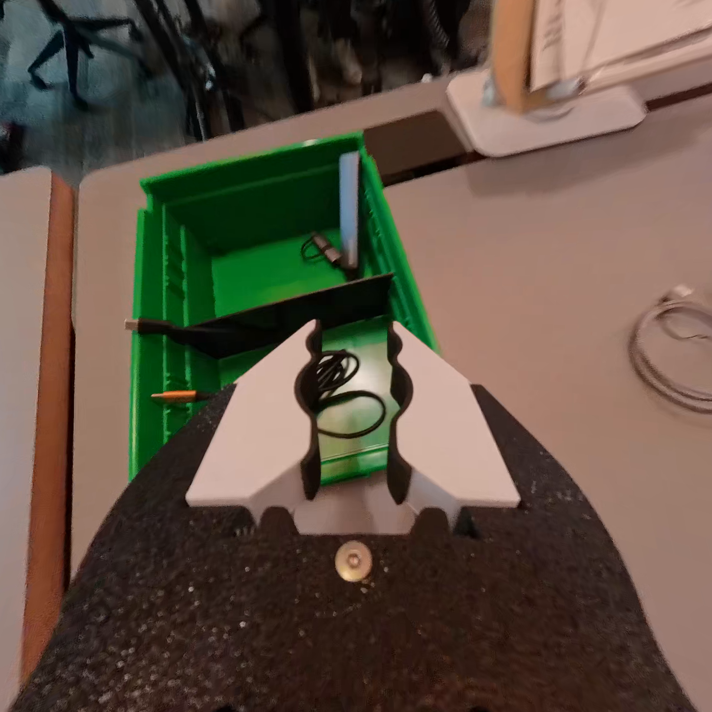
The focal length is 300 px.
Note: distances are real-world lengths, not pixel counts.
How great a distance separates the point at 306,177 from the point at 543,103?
24.2cm

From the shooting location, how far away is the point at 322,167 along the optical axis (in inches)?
11.74

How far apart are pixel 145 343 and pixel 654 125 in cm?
64.1

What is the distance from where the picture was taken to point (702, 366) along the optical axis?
0.28 metres

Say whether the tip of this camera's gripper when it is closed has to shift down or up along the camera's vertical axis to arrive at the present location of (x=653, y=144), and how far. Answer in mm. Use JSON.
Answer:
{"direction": "up", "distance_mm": 254}

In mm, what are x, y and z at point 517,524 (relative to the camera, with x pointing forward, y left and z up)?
(59, -32, -33)

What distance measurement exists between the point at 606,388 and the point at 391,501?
231 millimetres

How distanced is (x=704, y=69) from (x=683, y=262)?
0.34 meters

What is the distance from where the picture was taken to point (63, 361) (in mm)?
330

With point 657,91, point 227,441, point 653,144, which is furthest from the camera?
point 657,91

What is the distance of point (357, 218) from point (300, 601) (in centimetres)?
30.8

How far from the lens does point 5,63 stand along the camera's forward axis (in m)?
1.84

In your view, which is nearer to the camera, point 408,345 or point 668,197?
point 408,345

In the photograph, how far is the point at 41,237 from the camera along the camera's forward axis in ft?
1.18

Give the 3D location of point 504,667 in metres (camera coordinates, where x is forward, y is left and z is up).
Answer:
(0.040, -0.020, -0.041)

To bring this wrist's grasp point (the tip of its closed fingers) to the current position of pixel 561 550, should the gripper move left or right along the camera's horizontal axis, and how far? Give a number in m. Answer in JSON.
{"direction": "right", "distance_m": 0.038}

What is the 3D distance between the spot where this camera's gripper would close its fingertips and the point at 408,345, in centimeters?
4.4

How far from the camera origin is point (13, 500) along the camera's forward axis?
26.4cm

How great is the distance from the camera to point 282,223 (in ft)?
1.14

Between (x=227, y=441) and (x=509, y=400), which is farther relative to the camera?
(x=509, y=400)

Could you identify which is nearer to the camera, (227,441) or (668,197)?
(227,441)

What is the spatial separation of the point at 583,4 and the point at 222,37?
7.766ft

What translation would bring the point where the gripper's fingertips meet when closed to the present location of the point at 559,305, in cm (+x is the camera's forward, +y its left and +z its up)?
(16.4, -21.6, 4.0)

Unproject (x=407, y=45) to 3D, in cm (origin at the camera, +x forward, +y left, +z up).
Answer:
(160.6, -27.6, 166.8)

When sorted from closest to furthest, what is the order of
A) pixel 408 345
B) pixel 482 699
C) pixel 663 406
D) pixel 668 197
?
1. pixel 482 699
2. pixel 408 345
3. pixel 663 406
4. pixel 668 197

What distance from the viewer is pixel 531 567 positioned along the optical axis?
53mm

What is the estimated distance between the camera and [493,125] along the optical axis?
40.4 cm
